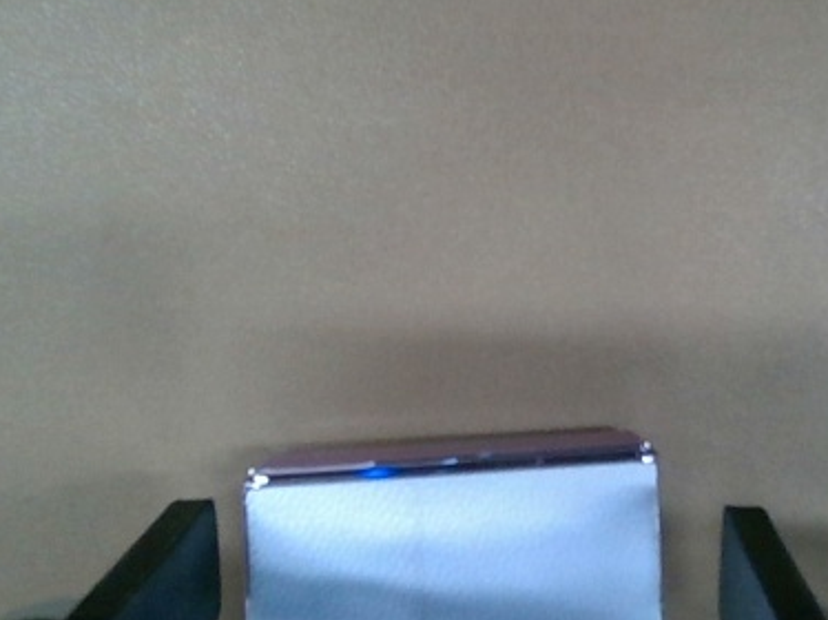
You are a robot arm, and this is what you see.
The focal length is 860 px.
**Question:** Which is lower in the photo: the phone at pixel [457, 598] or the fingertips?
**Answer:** the phone at pixel [457, 598]

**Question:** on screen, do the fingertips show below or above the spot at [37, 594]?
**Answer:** above

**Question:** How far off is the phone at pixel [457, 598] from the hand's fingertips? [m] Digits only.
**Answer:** 0.015

